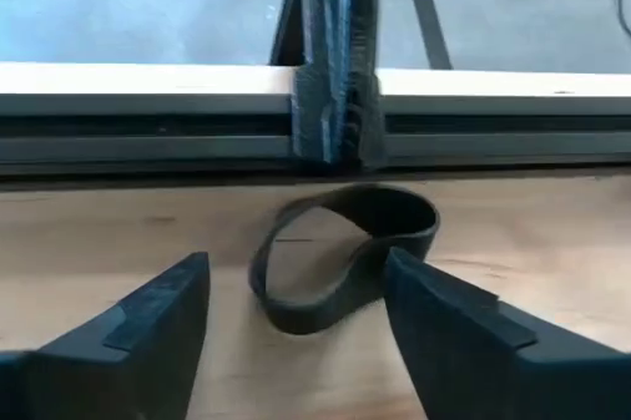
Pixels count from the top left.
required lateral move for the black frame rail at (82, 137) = left
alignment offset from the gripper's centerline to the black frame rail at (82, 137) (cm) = left by 6.1, up by 3.2
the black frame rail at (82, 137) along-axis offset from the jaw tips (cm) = 1.5
